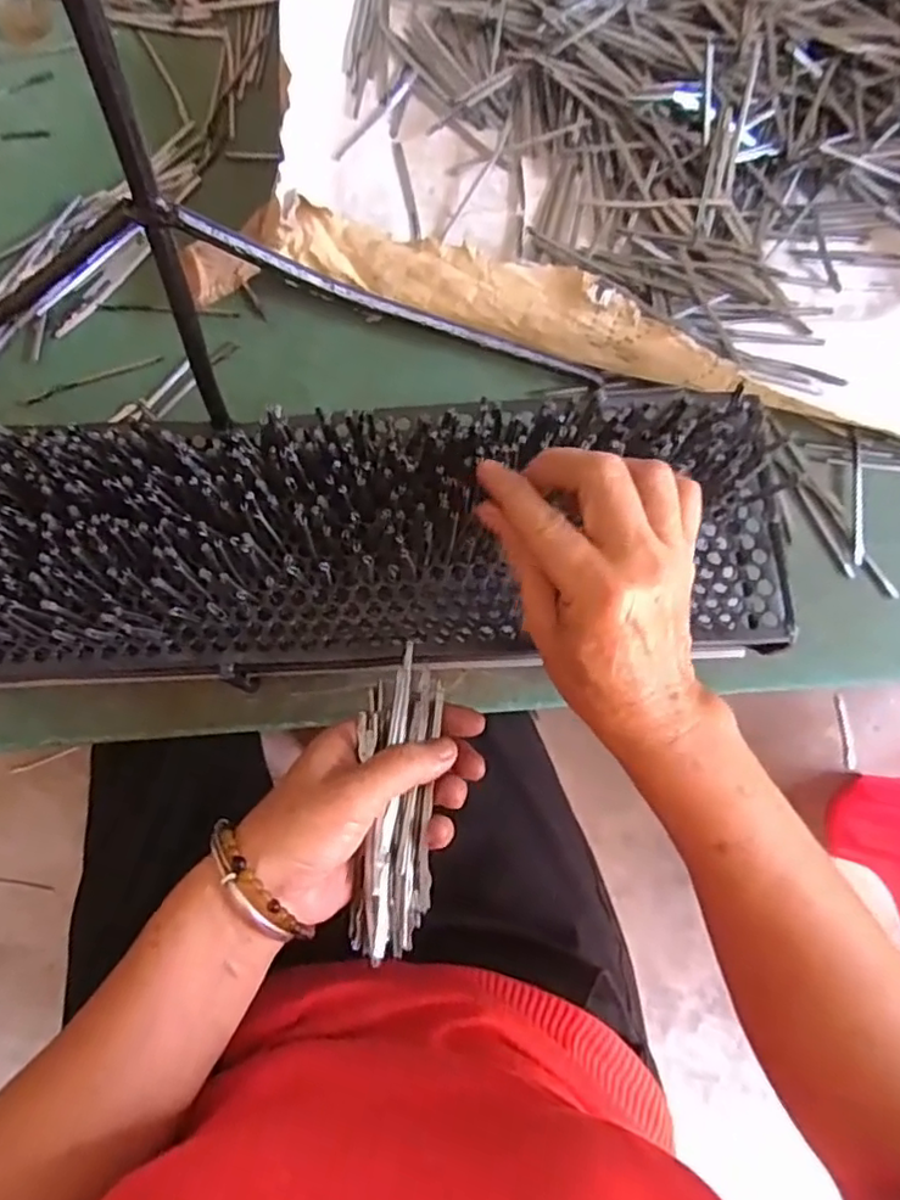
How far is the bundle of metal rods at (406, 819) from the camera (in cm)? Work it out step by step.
Endpoints: (408, 641), (385, 960)
Actual size ≈ 15.5 cm
Apparent size = √((408 - 385)² + (960 - 641)²) = 320 px
Focal length ≈ 700 px
Distance = focal length · actual size / apparent size = 700 · 15.5 / 320 = 33.9 cm
